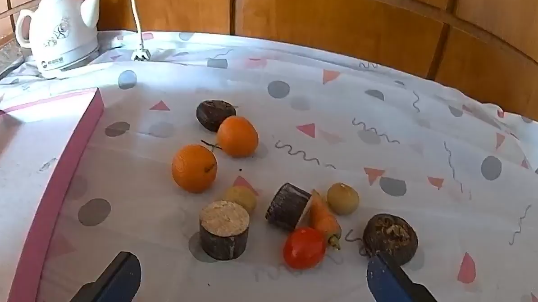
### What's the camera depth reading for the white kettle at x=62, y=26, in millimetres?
369 millimeters

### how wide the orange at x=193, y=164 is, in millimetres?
37 millimeters

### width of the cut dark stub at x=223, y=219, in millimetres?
31 millimeters

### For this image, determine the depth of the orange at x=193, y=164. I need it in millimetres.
214 millimeters

